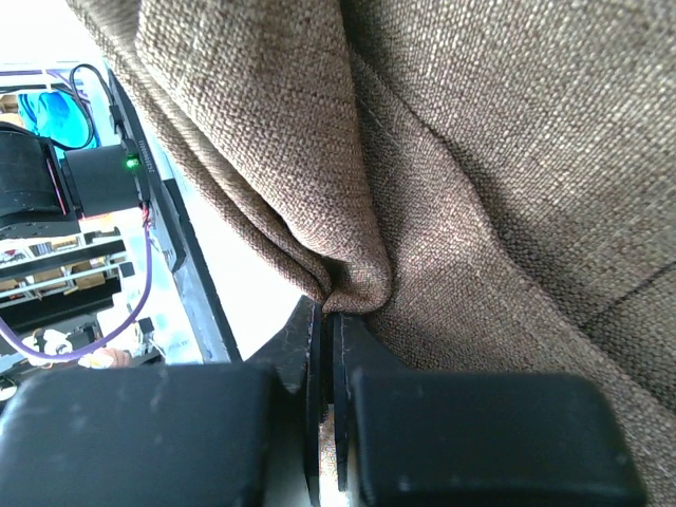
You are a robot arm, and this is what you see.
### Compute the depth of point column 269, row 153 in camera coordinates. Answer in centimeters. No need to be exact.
The depth is 10 centimeters.

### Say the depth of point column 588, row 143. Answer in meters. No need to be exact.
Point column 588, row 143 sits about 0.07 meters away.

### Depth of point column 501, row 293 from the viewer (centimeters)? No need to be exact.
9 centimeters or so.

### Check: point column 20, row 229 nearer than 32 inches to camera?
Yes

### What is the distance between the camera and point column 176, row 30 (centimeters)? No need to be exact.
I'd estimate 9 centimeters.

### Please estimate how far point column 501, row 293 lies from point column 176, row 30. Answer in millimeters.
I'd say 90 millimeters.

